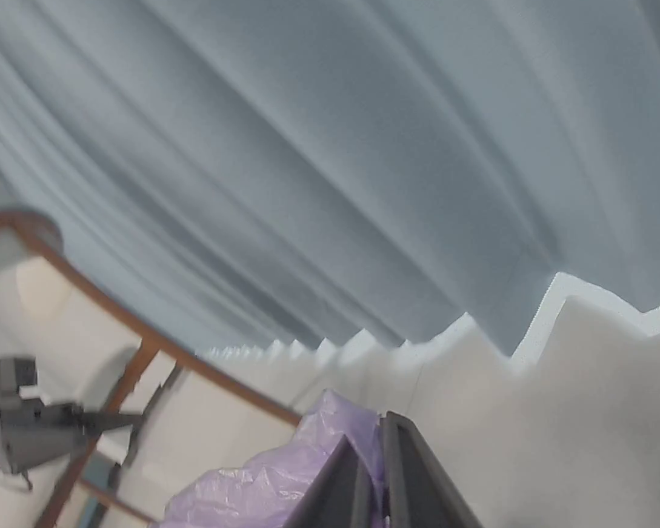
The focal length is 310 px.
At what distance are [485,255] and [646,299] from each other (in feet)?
0.632

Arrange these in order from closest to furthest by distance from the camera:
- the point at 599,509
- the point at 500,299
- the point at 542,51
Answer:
the point at 542,51 → the point at 599,509 → the point at 500,299

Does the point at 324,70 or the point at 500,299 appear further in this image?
the point at 500,299

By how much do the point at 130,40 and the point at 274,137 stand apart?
0.816 ft

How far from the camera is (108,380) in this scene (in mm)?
404

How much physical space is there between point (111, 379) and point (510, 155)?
1.949ft

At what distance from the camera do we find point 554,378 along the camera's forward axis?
315mm

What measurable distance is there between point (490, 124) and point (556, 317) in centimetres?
28.8

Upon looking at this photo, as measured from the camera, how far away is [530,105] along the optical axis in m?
0.194

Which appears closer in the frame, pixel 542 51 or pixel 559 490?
pixel 542 51

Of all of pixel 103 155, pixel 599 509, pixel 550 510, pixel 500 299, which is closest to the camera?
pixel 599 509

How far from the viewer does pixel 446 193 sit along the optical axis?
31.3 centimetres

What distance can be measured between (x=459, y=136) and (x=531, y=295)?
0.232 m

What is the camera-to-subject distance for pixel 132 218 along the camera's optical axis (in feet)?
2.714

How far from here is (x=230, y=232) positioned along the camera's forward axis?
607 mm

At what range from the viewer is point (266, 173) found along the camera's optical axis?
0.409 metres

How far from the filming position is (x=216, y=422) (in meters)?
1.218

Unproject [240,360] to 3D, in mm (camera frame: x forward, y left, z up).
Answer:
(1455, 430, -453)

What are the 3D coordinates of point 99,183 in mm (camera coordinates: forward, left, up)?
(766, 641, 216)

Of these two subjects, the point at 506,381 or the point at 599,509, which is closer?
the point at 599,509

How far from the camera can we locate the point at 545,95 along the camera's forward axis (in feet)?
0.561

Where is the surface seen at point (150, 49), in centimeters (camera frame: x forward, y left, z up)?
(34.5, 24.7, 27.7)

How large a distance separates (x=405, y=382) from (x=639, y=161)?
490mm
